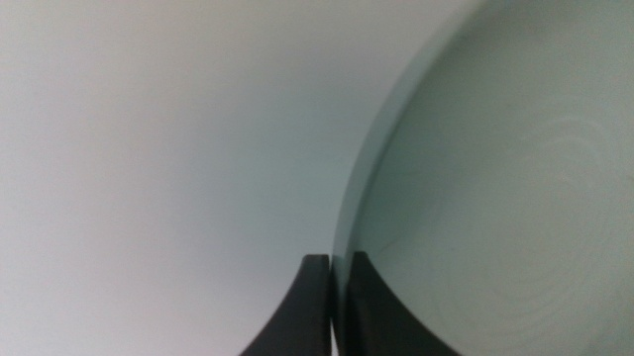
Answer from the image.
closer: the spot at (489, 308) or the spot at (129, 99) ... spot at (489, 308)
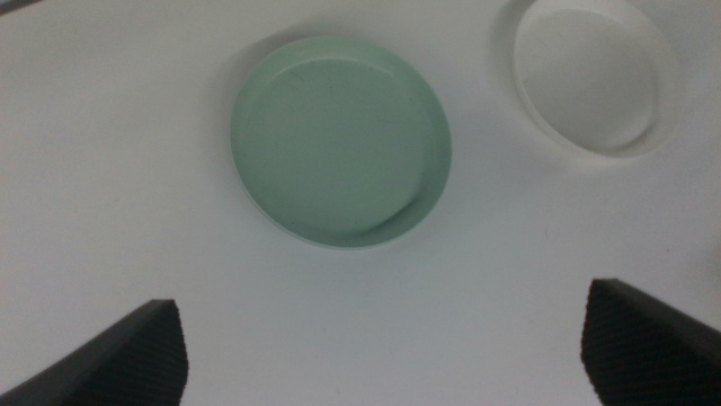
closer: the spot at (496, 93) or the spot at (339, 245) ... spot at (339, 245)
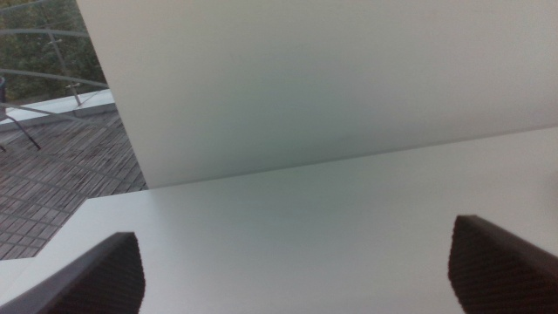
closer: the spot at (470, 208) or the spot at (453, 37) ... spot at (470, 208)
